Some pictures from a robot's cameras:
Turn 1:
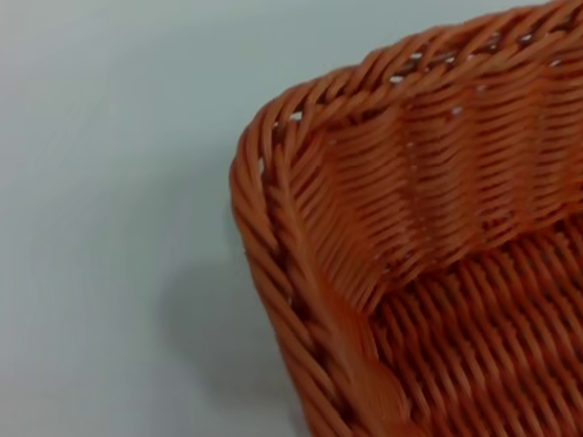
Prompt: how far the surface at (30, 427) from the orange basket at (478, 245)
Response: 17.1 cm

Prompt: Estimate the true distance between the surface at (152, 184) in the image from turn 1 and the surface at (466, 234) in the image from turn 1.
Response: 12.6 cm

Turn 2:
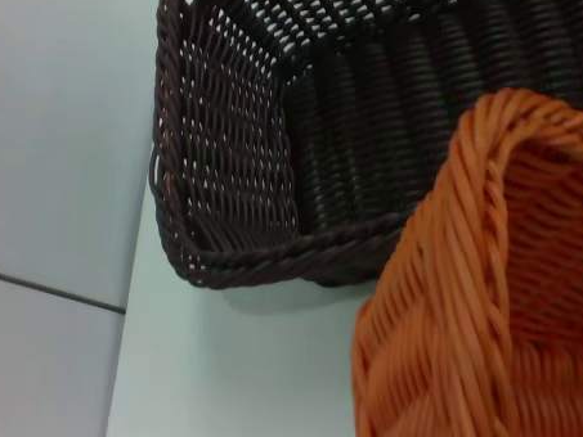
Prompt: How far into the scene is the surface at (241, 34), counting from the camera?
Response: 46.3 cm

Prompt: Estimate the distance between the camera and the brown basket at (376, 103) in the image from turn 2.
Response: 45.0 cm

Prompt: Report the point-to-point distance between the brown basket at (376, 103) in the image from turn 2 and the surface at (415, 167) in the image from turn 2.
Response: 4.9 cm

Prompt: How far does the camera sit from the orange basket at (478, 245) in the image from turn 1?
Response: 28.7 cm

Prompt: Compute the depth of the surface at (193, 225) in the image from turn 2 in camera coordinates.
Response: 36.7 cm

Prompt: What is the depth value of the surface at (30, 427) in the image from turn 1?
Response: 26.9 cm

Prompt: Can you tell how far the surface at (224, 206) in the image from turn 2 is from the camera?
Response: 39.5 cm

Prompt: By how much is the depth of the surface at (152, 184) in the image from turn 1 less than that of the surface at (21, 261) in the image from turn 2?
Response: 13.1 cm

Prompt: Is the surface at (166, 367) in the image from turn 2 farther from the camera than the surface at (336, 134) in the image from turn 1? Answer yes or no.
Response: yes

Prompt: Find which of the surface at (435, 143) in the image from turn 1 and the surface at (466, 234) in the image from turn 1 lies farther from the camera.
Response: the surface at (466, 234) in the image from turn 1

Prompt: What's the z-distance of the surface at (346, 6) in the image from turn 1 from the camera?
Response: 36.8 cm

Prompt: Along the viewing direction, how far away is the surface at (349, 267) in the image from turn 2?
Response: 38.2 cm

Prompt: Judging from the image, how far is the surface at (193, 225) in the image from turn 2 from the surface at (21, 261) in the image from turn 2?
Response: 14.0 cm

